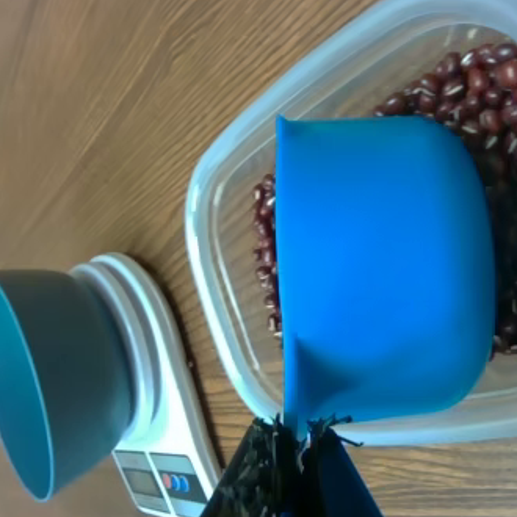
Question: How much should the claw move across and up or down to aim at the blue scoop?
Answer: 1.7cm right, 2.6cm up.

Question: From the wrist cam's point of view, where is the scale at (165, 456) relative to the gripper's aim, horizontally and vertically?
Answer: 10.7cm left, 21.9cm down.

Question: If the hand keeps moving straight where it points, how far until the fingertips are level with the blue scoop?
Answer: Approx. 3.3cm.

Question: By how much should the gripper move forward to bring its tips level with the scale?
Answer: Approx. 21.5cm.

